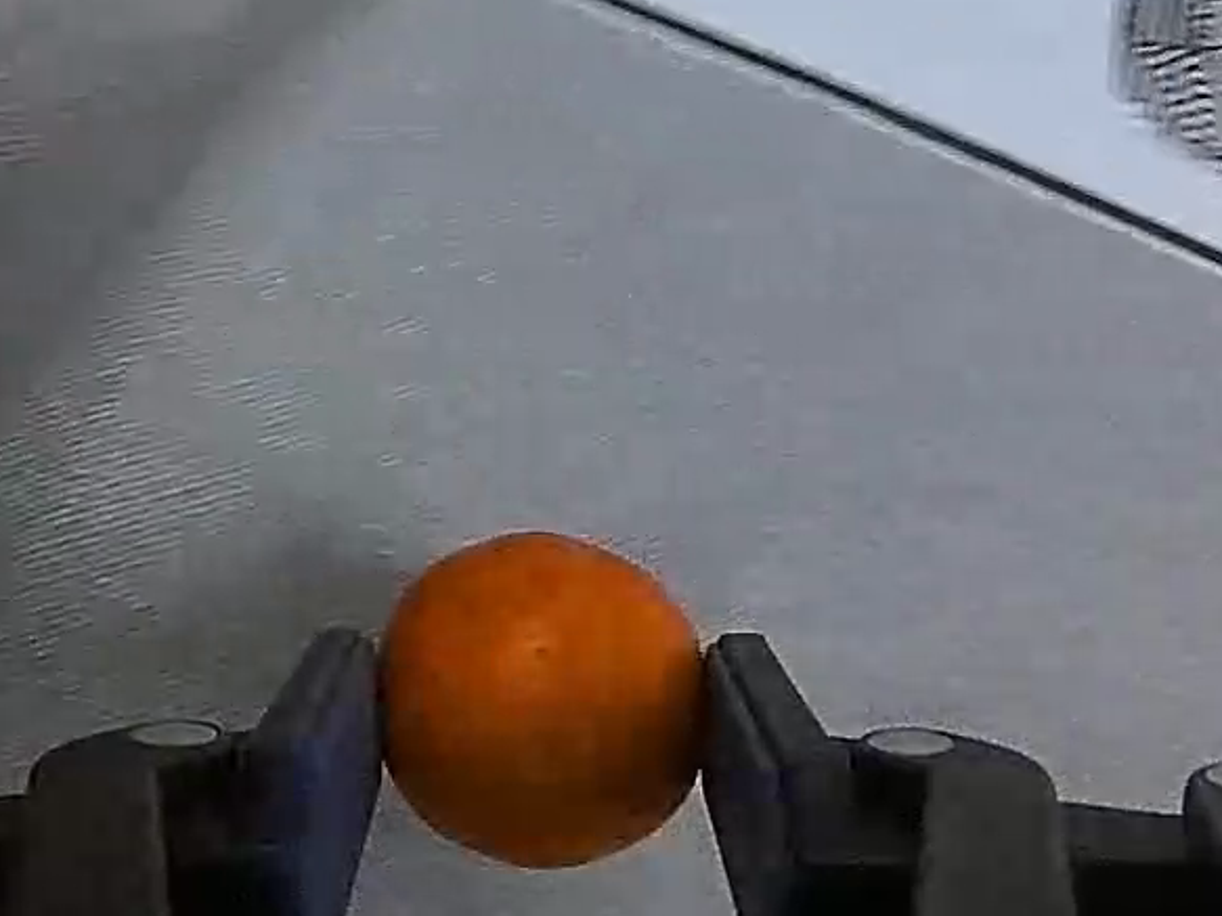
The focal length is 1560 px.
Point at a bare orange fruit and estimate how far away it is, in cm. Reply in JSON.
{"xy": [543, 673], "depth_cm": 14.4}
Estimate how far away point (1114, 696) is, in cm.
25.1
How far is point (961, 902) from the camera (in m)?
0.082
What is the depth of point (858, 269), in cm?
29.2
